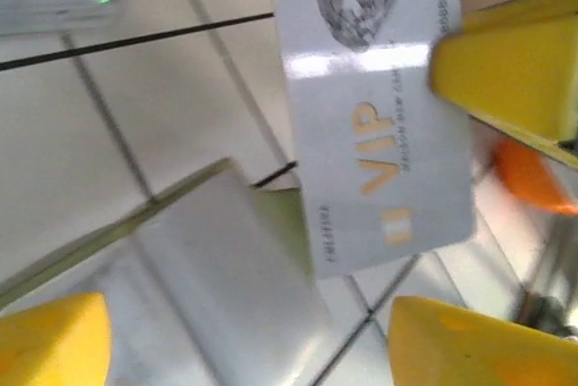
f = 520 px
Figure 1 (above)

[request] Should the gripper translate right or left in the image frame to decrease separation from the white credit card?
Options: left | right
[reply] right
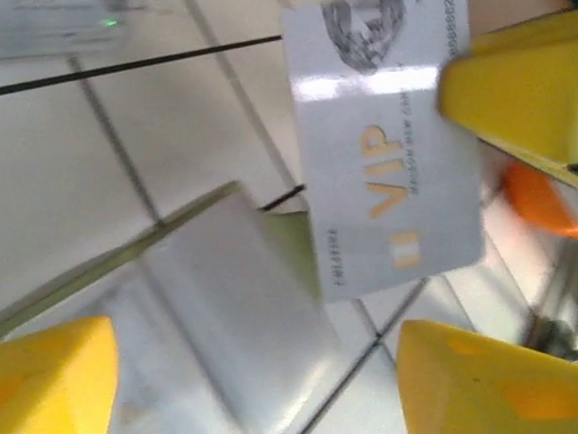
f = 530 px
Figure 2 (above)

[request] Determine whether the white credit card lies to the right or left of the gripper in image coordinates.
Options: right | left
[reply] right
